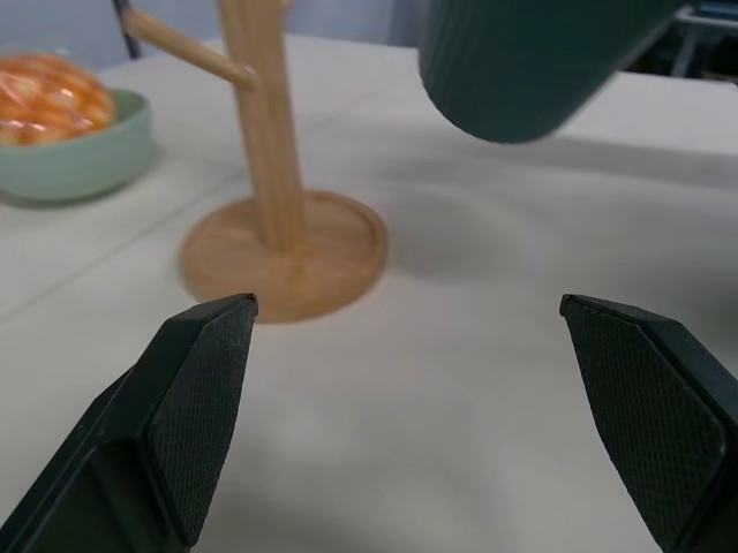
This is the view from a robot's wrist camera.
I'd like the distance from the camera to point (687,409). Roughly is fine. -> Close to 6cm.
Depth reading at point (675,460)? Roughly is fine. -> Approximately 6cm.
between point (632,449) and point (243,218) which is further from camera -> The more distant is point (243,218).
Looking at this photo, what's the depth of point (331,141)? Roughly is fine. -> 44cm.
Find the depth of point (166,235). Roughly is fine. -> It's 32cm away.
